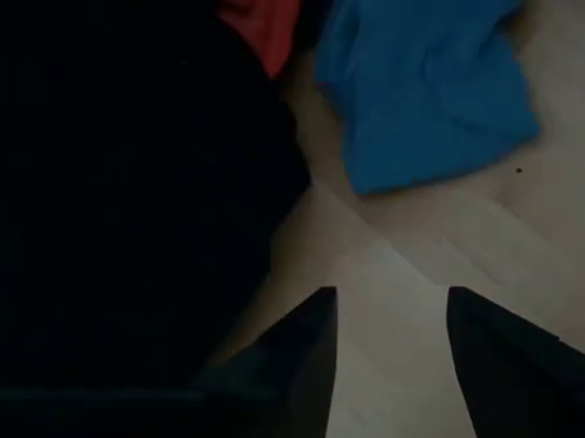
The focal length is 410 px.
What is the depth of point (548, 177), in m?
0.17
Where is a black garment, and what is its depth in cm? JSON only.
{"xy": [126, 177], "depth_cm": 16.5}
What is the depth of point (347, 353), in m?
0.18
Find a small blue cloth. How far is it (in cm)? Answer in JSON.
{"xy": [418, 75], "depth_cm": 17.3}
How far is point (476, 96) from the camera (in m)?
0.17
